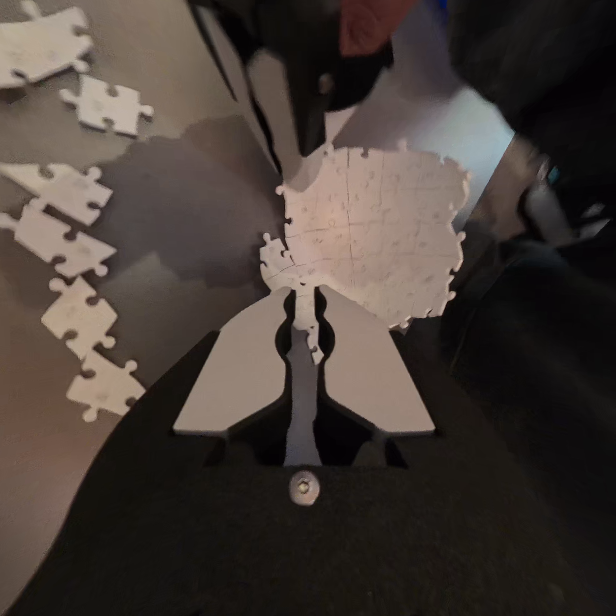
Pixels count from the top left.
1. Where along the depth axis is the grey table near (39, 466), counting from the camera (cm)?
It's about 13 centimetres away.
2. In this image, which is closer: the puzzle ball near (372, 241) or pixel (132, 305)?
Pixel (132, 305) is nearer the lens.
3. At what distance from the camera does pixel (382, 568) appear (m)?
Somewhere near 0.04 metres.
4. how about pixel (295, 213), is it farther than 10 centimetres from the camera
yes
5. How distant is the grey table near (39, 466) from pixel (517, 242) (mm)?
It's about 543 millimetres.
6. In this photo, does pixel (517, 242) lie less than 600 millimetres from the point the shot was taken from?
yes
